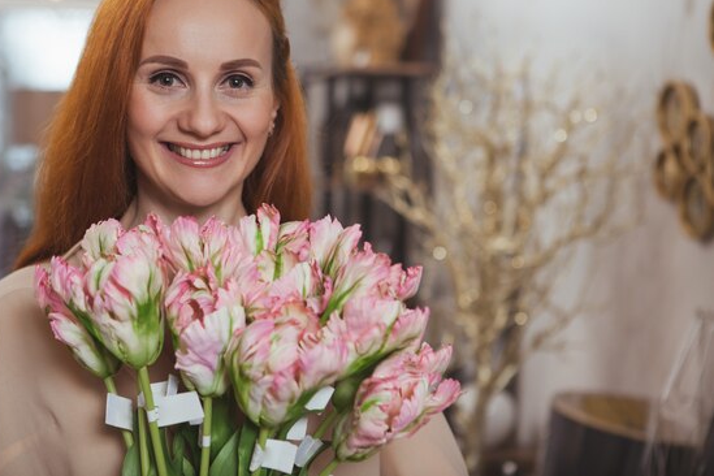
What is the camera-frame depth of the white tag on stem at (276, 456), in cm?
94.7
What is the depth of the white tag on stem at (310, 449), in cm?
101.0
